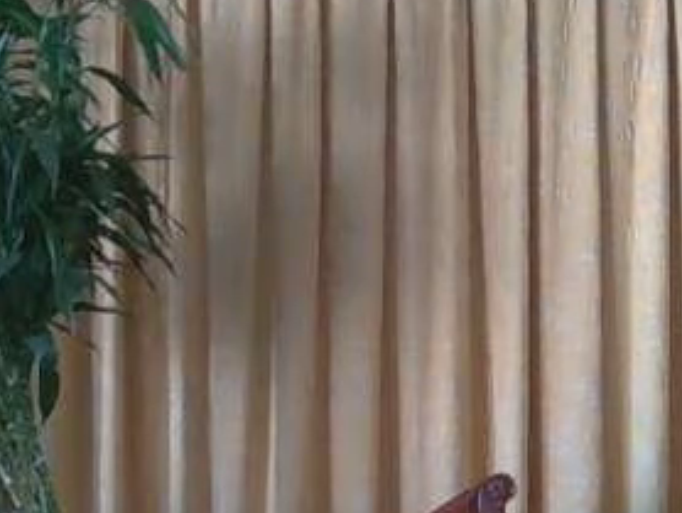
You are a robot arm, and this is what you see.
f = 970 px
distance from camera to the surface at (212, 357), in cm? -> ~253.2 centimeters
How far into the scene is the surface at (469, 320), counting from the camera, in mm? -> ~2432 millimeters
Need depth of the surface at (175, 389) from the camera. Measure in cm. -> ~252.3 centimeters
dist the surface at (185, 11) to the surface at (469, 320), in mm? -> ~1122 millimeters
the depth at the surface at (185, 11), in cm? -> ~268.3 centimeters
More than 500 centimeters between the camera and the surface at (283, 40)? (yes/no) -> no
